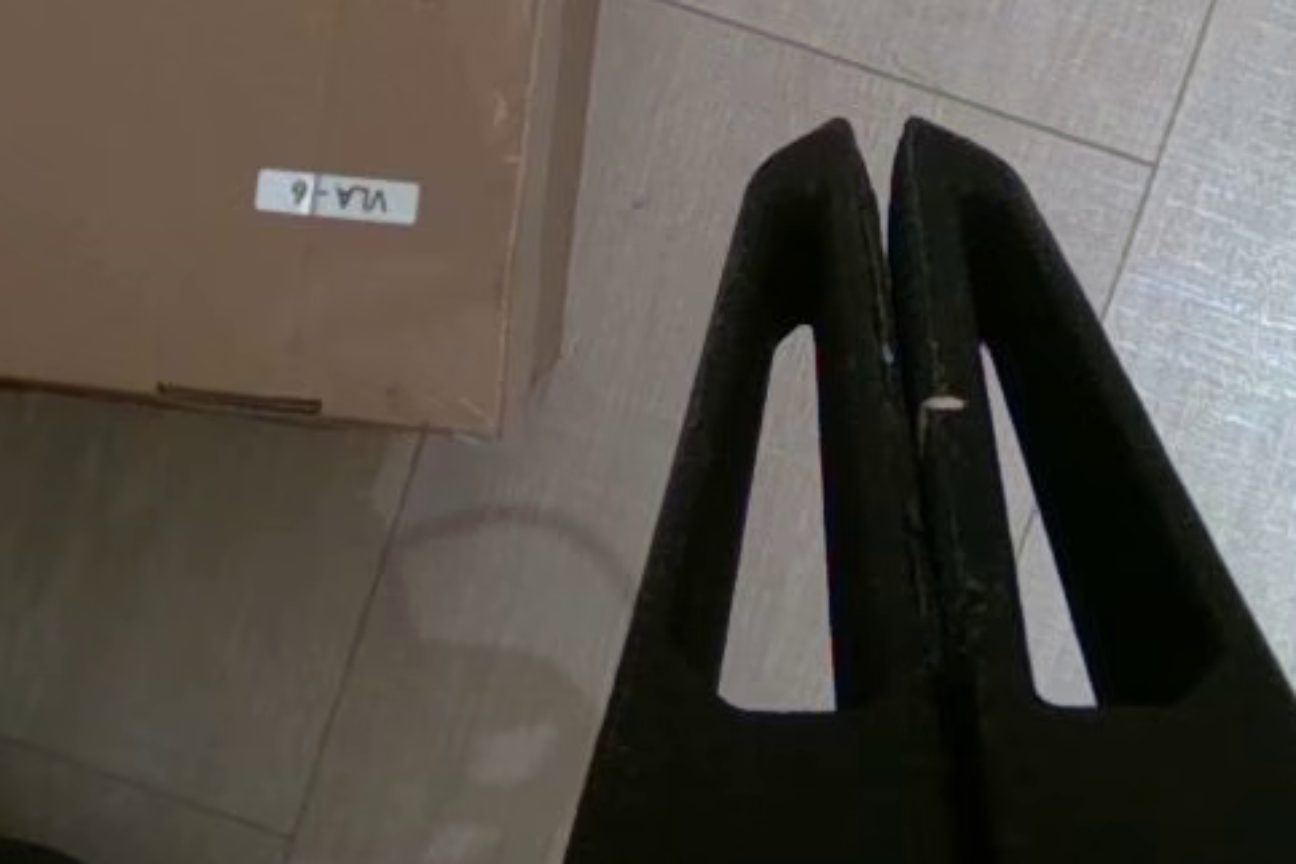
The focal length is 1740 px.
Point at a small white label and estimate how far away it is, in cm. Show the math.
Pixel: (334, 194)
Endpoints: (256, 190), (419, 205)
Span in pixels = √((419 − 256)² + (205 − 190)²) = 164 px
True span ≈ 4.3 cm
Distance = focal length × true span ÷ span in pixels = 1740 × 4.3 ÷ 164 = 45.6 cm
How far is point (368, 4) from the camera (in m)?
0.456
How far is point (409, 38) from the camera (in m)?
0.456
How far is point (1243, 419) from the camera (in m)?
0.646
